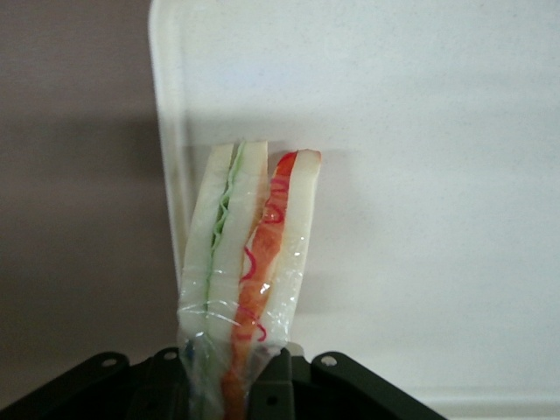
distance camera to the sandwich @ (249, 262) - 12.1 cm
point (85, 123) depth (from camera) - 17.0 cm
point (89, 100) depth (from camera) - 16.6 cm
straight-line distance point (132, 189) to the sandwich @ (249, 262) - 9.6 cm
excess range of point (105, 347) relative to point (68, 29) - 6.0 cm
